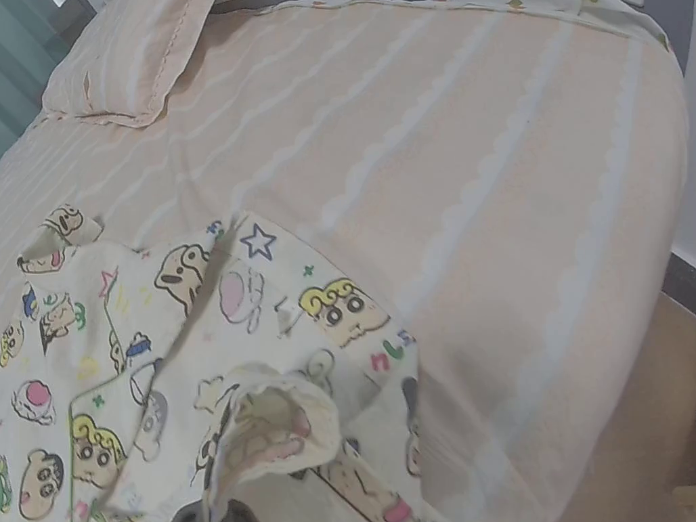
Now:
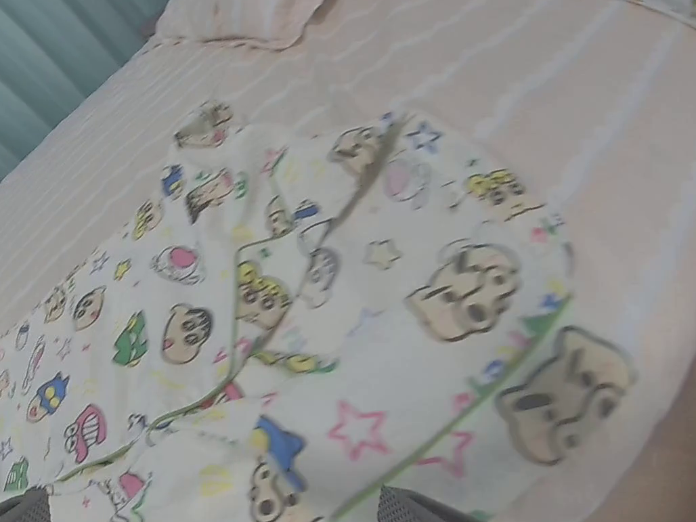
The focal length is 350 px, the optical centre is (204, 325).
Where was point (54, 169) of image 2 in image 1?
out of view
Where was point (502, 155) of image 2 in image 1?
[348, 249]
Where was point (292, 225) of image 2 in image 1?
[126, 363]
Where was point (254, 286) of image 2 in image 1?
[89, 440]
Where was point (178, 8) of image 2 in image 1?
[58, 81]
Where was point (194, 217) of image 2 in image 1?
[45, 348]
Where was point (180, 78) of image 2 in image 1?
[56, 164]
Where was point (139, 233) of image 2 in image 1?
[4, 360]
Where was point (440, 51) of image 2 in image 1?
[292, 117]
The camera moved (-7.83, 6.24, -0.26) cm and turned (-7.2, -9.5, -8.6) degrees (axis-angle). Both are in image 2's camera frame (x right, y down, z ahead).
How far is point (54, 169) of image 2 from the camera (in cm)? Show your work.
In image 1: out of view, so can't triangulate
Depth ≈ 76.4 cm
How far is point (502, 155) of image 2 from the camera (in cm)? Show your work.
In image 1: (348, 249)
Lens distortion: too large to triangulate
Depth ≈ 18.3 cm
